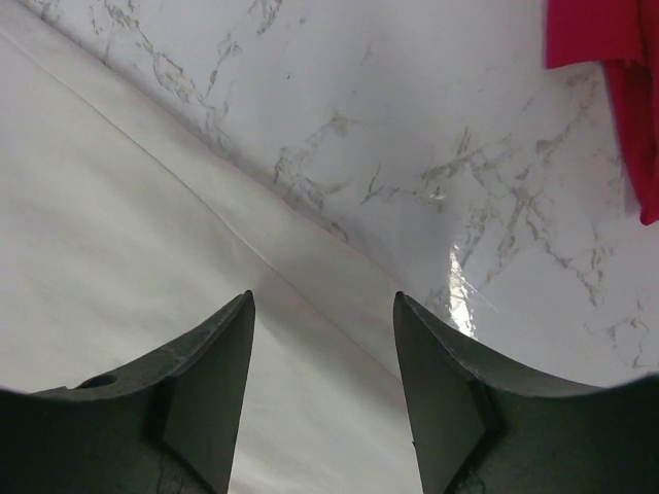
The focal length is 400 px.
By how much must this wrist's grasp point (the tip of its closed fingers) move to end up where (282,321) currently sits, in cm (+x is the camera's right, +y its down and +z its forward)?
(-1.8, 1.2, 2.7)

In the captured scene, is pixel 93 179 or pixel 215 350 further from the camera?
pixel 93 179

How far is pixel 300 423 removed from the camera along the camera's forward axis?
0.607 ft

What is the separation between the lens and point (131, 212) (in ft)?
0.582

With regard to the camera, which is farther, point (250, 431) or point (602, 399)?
point (250, 431)

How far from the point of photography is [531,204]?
153 mm

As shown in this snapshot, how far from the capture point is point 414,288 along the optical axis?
0.165m

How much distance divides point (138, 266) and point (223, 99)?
8.4cm

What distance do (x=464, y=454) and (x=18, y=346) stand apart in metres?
0.220

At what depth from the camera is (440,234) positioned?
0.160 m

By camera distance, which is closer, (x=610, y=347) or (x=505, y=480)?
(x=505, y=480)

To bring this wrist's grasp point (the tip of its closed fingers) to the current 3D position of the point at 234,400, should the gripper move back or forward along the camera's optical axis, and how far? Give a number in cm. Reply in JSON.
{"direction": "back", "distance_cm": 3.1}

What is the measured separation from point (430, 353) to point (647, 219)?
101 mm

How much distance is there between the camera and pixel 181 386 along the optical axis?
0.254 ft

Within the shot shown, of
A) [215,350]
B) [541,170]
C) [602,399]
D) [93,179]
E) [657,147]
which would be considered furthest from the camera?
[93,179]

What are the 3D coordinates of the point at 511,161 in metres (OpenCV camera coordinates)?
(0.069, -0.033, 0.151)

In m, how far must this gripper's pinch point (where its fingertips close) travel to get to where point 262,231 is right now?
0.043

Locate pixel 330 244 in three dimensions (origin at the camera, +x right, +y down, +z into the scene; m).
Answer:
(0.001, -0.001, 0.167)

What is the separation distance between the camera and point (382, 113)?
15.5 cm

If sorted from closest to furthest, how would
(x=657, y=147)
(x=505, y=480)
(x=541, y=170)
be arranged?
(x=505, y=480)
(x=657, y=147)
(x=541, y=170)

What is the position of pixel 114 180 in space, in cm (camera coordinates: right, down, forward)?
(-9.4, -3.0, 17.6)

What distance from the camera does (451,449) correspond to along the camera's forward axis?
0.273 feet

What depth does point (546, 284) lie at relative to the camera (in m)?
0.157

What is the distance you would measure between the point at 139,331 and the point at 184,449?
12.6 cm

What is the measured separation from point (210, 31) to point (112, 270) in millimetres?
113

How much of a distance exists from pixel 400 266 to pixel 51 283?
0.536 feet

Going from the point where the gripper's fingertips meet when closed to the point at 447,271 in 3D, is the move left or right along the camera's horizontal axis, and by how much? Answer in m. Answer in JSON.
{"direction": "right", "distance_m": 0.050}
